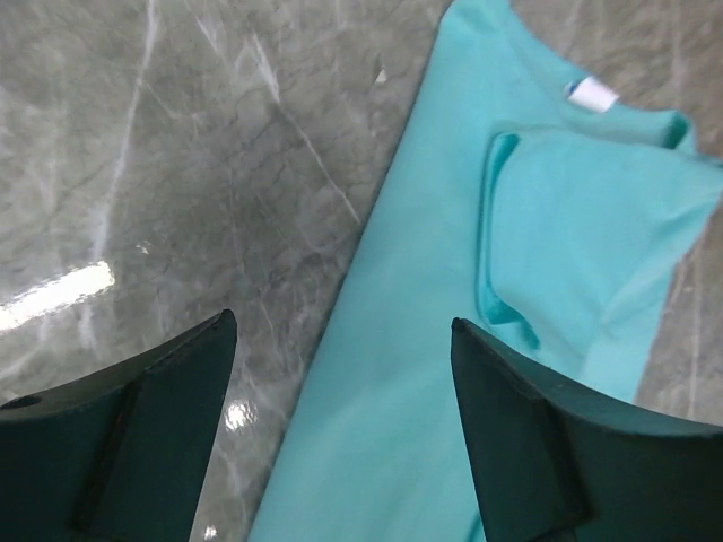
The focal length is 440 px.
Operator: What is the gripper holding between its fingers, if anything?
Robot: Nothing, it's open
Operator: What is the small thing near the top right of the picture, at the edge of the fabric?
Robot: It is a small white tag on the neckline of the garment.
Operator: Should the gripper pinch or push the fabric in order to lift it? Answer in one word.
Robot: Pinch
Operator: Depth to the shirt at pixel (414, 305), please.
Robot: 25.2 cm
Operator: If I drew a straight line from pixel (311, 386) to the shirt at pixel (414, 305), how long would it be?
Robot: 7.3 cm
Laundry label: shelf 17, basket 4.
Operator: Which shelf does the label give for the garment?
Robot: Shelf 17
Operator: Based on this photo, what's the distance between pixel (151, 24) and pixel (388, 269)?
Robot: 16.0 cm
